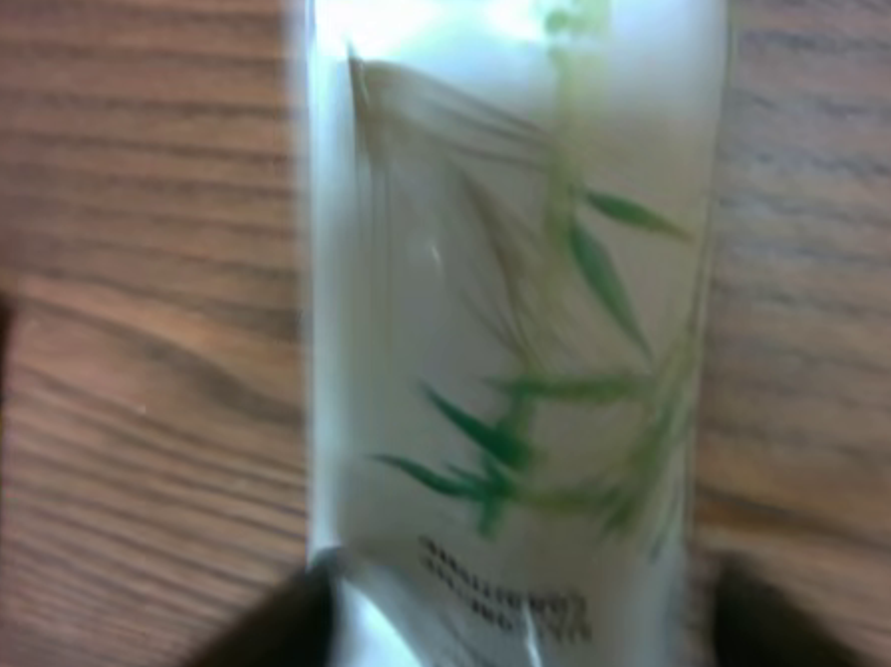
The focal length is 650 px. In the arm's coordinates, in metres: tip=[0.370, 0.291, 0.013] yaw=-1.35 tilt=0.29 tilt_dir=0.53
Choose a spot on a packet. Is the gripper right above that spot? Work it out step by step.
Packet: at (513, 128)
Where the gripper would land: (525, 564)
Offset right in the picture ≈ -0.003 m
Offset up in the picture ≈ 0.065 m
Picture right, in the arm's axes = (cos(yaw), sin(yaw)) = (cos(-1.35), sin(-1.35)) = (0.219, -0.976)
Picture up, in the arm's axes = (-sin(yaw), cos(yaw)) = (0.976, 0.219)
Move = offset right × picture right + offset up × picture up = -0.003 × (0.219, -0.976) + 0.065 × (0.976, 0.219) = (0.063, 0.017) m
New position = tip + move = (0.370, 0.291) + (0.063, 0.017) = (0.433, 0.308) m
Distance to move = √(0.063² + 0.017²) = 0.065 m
Lined up (within 0.02 m)? 0.065 ≥ 0.02, so no
